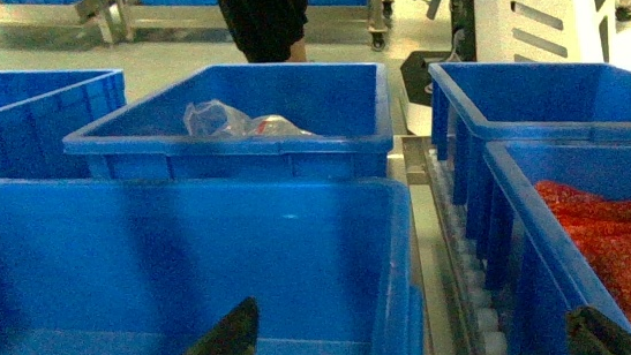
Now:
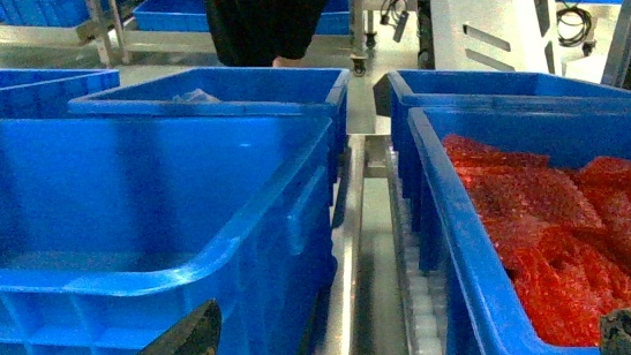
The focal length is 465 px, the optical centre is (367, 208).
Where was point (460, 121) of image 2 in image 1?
[552, 160]
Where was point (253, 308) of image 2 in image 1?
out of view
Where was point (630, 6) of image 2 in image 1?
out of view
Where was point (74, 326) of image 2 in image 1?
out of view
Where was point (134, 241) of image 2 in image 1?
[154, 320]
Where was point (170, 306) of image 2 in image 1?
out of view
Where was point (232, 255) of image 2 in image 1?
out of view
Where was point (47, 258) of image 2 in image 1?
[50, 343]
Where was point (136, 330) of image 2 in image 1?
out of view
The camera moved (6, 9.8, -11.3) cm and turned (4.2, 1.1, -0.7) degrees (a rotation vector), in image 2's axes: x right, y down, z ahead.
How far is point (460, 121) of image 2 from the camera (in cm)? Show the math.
Match in image 1: (552, 160)
Lens distortion: small
With the camera's turn undone = (552, 160) rotated by (-4.2, -1.1, 0.7) degrees = (541, 197)
Disparity in x = 541 - 460 = 81 px
Pixels from centre = 541 - 367 = 174 px
Depth = (focal length · move right - pixels from centre · move ahead) / disparity = (465 · 6 - 174 · (-11.3)) / 81 = (2790 - (-1966.2)) / 81 = 4756.2 / 81 = 58.7 cm
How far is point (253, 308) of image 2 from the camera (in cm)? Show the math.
Match in image 1: out of view, so can't triangulate
Depth by eye ≈ 23.6 cm
